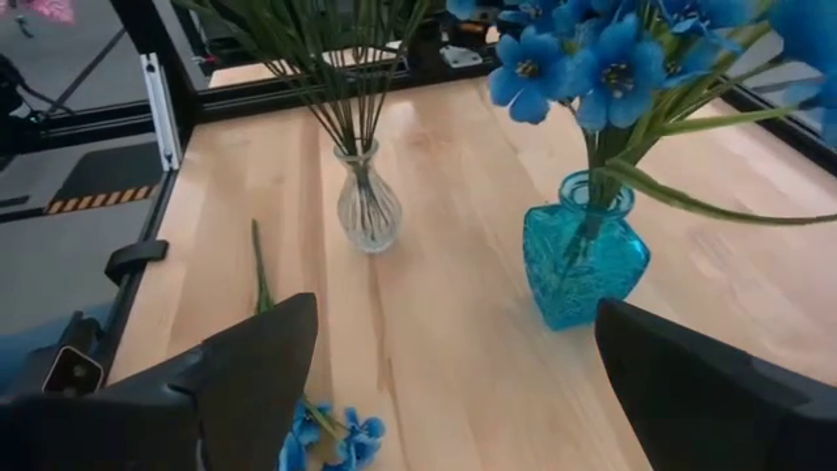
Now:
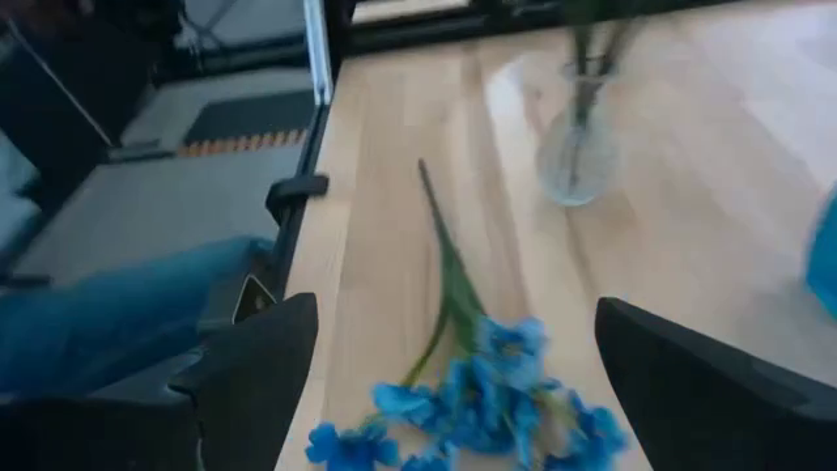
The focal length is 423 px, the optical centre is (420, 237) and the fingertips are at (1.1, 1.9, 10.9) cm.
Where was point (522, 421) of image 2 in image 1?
[303, 441]
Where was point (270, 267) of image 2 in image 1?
[101, 333]
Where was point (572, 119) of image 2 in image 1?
[356, 186]
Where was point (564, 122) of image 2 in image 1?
[351, 188]
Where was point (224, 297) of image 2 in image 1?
[35, 370]
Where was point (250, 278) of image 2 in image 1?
[66, 349]
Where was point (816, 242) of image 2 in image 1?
[529, 269]
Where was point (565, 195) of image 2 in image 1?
[366, 244]
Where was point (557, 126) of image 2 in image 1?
[348, 191]
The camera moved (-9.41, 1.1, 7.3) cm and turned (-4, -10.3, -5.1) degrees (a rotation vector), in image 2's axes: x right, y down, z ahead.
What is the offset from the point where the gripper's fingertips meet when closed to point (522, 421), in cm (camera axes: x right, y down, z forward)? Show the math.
In image 1: (303, 441)
Lens distortion: small
Without the rotation = (303, 441) rotated by (4, 10.3, 5.1) degrees = (369, 392)
Disparity in x = 369 - 522 = -153 px
Pixels from centre = 369 - 420 = -51 px
Depth = (focal length · move right - pixels from centre · move ahead) / disparity = (423 · (-9.41) - (-51) · 7.3) / (-153) = (-3980.43 - (-372.3)) / (-153) = -3608.13 / (-153) = 23.6 cm
Right of the camera = (x - centre x) · depth / focal length = (522 - 420) · 23.6 / 423 = 5.7 cm
Down from the camera = (y - centre y) · depth / focal length = (421 - 237) · 23.6 / 423 = 10.3 cm
From the fingertips = (right, down, depth) - fingertips = (5.7, 10.3, 23.6) - (1.1, 1.9, 10.9) = (4.6, 8.4, 12.7) cm
Between the fingers? no
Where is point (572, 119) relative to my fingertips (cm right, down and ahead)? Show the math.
In image 1: (356, 186)
Lens distortion: small
Without the rotation = (356, 186) rotated by (4, 10.3, 5.1) degrees = (438, 154)
Disparity in x = 438 - 572 = -134 px
Pixels from centre = 438 - 420 = 18 px
Depth = (focal length · move right - pixels from centre · move ahead) / disparity = (423 · (-9.41) - 18 · 7.3) / (-134) = (-3980.43 - 131.4) / (-134) = -4111.83 / (-134) = 30.7 cm
Right of the camera = (x - centre x) · depth / focal length = (572 - 420) · 30.7 / 423 = 11.0 cm
Down from the camera = (y - centre y) · depth / focal length = (119 - 237) · 30.7 / 423 = -8.6 cm
From the fingertips = (right, down, depth) - fingertips = (11.0, -8.6, 30.7) - (1.1, 1.9, 10.9) = (9.9, -10.5, 19.8) cm
Between the fingers? no
